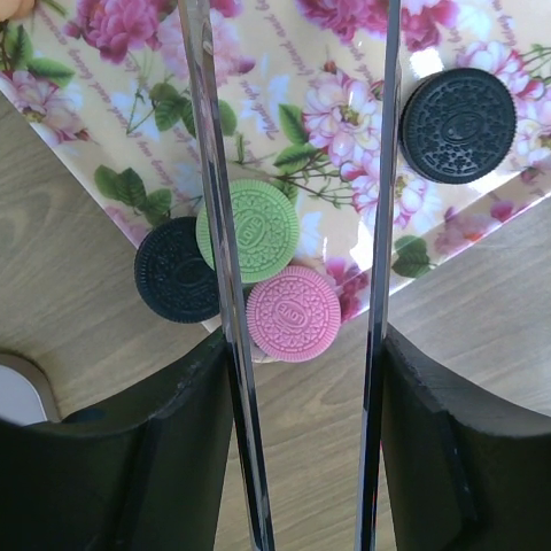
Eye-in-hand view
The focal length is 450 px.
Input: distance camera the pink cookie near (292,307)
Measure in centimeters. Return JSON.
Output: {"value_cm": 20.7}
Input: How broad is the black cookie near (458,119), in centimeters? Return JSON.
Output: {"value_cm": 4.8}
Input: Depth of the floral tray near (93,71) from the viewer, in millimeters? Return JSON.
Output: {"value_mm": 183}
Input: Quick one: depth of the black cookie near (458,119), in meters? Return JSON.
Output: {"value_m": 0.180}
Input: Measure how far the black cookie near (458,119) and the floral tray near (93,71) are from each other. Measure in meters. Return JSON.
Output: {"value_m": 0.151}
